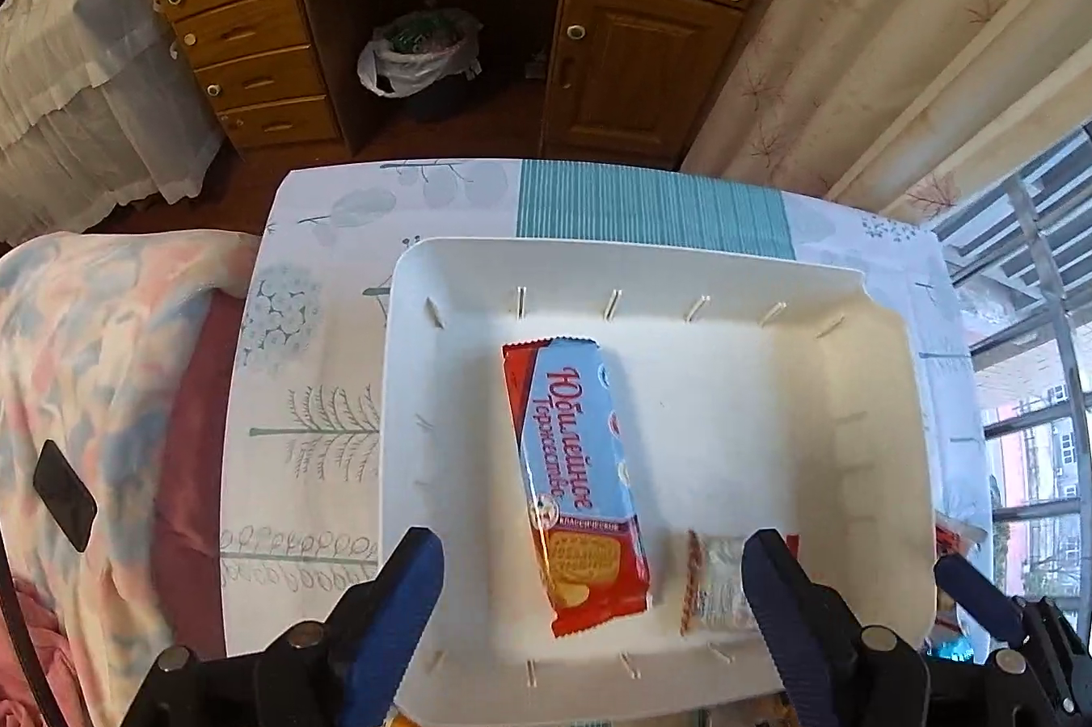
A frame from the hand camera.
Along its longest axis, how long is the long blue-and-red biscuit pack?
about 0.166 meters
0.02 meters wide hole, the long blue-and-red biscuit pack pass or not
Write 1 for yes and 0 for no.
0
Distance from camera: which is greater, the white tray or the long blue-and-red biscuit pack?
the white tray
